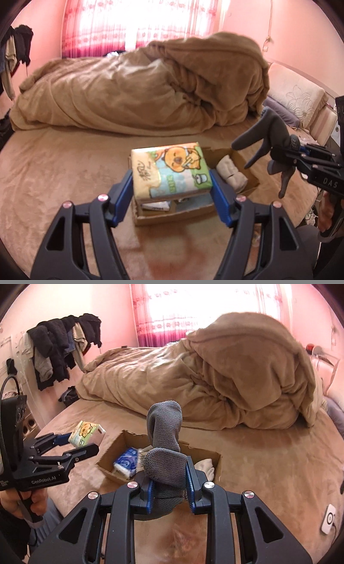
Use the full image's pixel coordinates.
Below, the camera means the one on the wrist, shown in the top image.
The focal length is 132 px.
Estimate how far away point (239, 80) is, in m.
0.321
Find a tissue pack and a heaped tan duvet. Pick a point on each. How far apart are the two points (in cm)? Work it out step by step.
Tissue pack: at (170, 169), depth: about 10.2 cm
Heaped tan duvet: at (150, 85), depth: about 34.1 cm
Offset in the image plane: about 18.0 cm
Depth offset = 34.1 - 10.2 = 23.9 cm
Total distance = sqrt(offset in the image plane^2 + depth offset^2) = sqrt(18.0^2 + 23.9^2) = 29.9 cm
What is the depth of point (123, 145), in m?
0.355
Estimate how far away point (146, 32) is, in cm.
185.1
